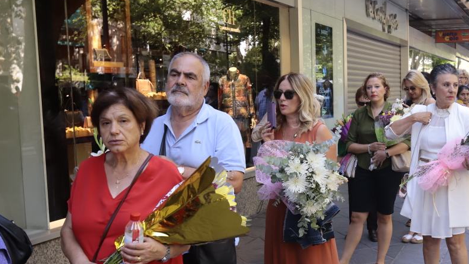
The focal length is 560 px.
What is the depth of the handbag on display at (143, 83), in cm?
657.0
